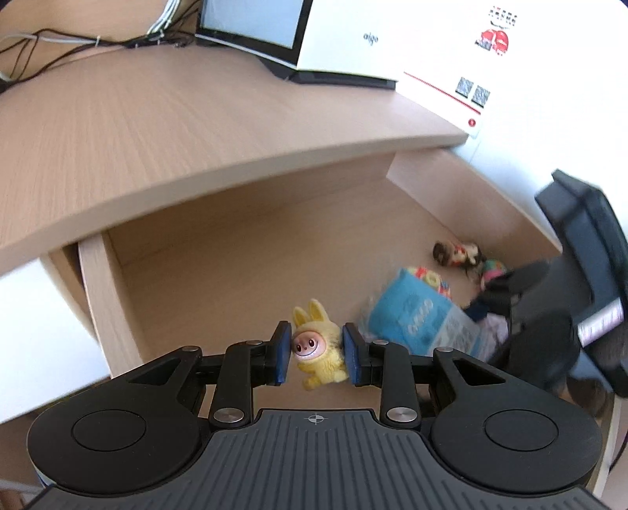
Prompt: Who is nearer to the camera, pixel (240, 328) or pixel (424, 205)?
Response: pixel (240, 328)

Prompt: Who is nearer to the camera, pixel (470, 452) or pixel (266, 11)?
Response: pixel (470, 452)

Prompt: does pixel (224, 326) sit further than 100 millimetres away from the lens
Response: yes

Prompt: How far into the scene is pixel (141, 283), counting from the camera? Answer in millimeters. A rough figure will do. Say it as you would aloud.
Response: two hundred eighteen millimetres

